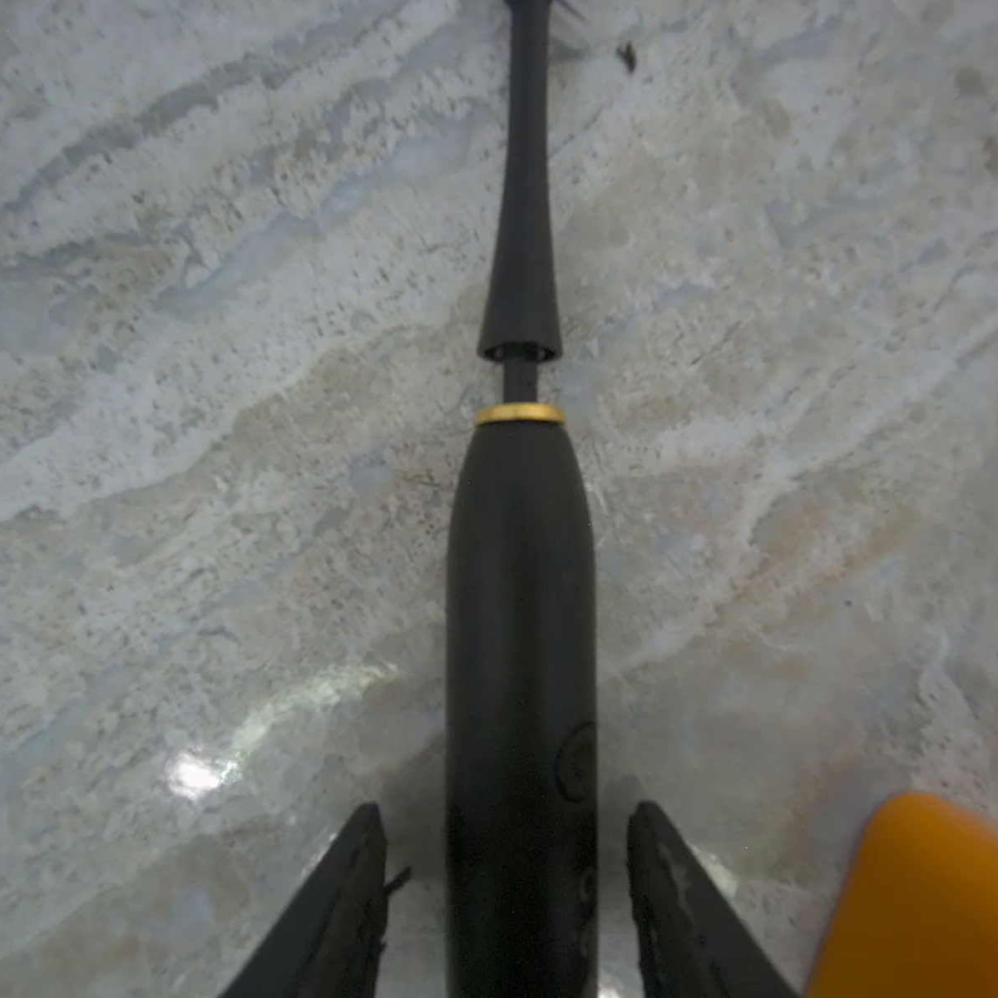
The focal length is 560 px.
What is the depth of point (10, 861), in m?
0.100
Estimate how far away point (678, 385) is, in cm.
10.3
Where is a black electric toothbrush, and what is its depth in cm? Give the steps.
Pixel: (518, 653)
Endpoints: (455, 499), (586, 498)
Apparent span = sqrt((586 - 455)^2 + (499 - 498)^2) = 131 px
True span: about 2.0 cm
Depth = focal length * true span / apparent span = 560 * 2.0 / 131 = 8.5 cm
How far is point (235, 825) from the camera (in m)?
0.101
